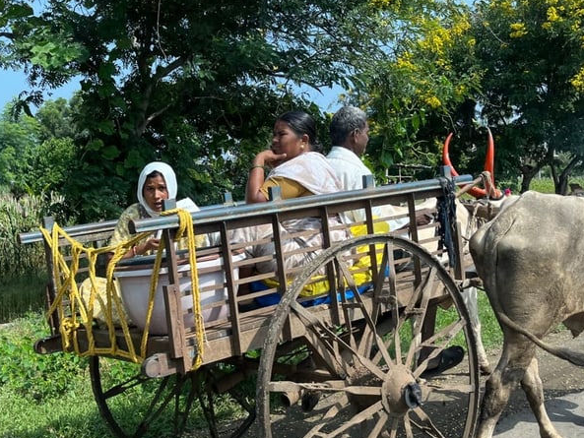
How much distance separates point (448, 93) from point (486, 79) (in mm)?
4851

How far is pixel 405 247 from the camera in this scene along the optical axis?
3.63 metres

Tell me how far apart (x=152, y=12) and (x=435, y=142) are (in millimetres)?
5521

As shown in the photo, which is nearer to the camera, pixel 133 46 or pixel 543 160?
pixel 133 46

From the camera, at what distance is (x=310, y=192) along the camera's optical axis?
398 centimetres

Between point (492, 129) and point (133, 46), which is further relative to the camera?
point (492, 129)

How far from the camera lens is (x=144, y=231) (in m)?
3.02

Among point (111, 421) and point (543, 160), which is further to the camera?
point (543, 160)

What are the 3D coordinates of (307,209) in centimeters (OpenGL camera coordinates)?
(7, 5, -359)

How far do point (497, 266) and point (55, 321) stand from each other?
100 inches

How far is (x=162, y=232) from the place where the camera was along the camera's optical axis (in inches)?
121

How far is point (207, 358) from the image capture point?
3.24 m

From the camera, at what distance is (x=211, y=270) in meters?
3.40

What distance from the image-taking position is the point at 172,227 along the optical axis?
306 cm

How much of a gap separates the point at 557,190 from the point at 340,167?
39.4 ft

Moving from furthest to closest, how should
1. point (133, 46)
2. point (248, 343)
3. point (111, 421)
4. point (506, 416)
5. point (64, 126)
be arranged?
point (64, 126) → point (133, 46) → point (506, 416) → point (111, 421) → point (248, 343)

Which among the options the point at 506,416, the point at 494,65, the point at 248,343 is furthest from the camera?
the point at 494,65

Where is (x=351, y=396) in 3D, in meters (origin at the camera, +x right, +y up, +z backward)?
(0.27, -0.83, -3.55)

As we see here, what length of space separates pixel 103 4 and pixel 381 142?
3.93 m

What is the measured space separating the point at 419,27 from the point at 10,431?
21.5 ft

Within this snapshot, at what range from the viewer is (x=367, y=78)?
343 inches

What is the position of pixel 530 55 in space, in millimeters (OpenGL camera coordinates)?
(4230, 2905, -13986)

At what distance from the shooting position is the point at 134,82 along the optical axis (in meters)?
8.67
